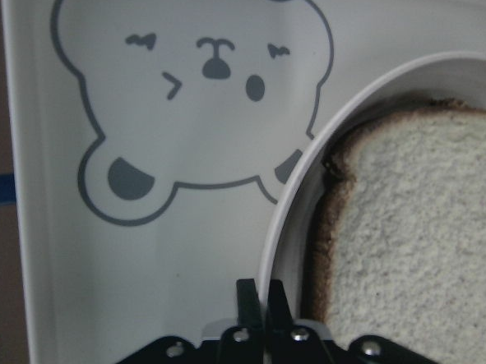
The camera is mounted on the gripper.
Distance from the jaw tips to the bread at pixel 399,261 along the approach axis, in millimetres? ~29 mm.
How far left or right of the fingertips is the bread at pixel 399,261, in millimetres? Right 71 mm.
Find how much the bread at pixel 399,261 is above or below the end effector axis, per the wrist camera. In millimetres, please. Up 8 mm.
